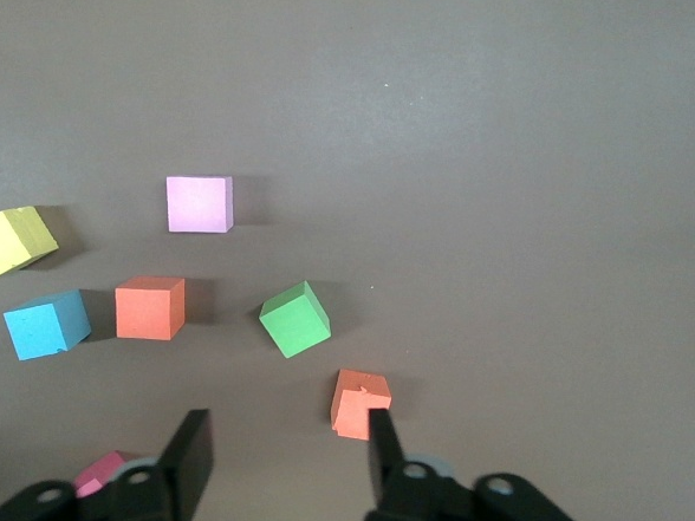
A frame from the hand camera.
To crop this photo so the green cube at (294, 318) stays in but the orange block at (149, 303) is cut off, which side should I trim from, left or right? left
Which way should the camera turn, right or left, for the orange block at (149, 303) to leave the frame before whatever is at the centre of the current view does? right
